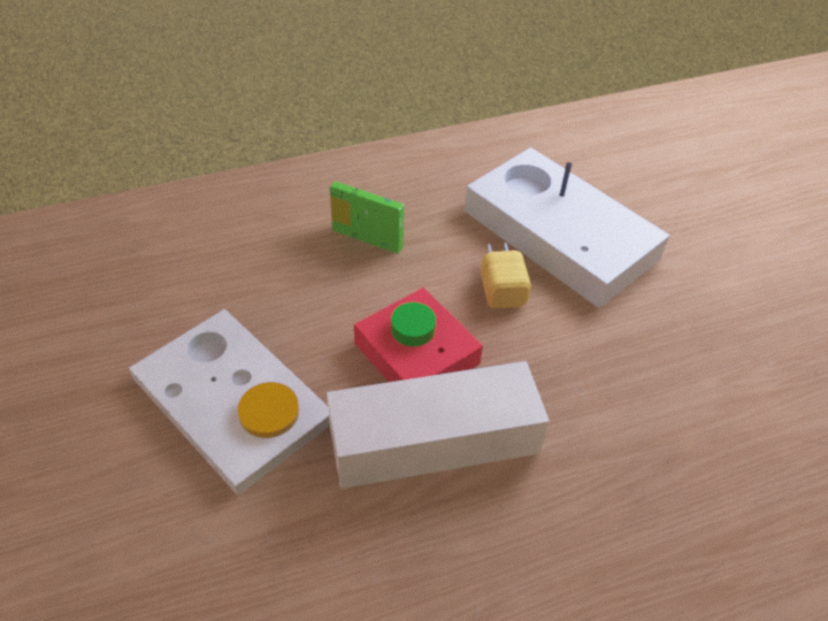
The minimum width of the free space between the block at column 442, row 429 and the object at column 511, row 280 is 0.075 m.
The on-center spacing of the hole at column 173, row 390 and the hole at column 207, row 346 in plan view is 0.039 m.
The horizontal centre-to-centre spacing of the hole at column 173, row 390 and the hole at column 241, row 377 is 0.043 m.
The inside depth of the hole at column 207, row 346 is 0.010 m.
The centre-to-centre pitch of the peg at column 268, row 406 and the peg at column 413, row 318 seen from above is 0.111 m.
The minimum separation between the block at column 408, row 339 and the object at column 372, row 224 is 0.055 m.
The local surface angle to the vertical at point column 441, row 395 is 90°.
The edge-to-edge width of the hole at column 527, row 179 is 0.038 m.
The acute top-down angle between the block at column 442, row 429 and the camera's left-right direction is 12°.
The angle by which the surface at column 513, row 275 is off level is 0°.
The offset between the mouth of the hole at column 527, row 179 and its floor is 0.015 m.
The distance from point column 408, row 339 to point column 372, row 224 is 0.120 m.
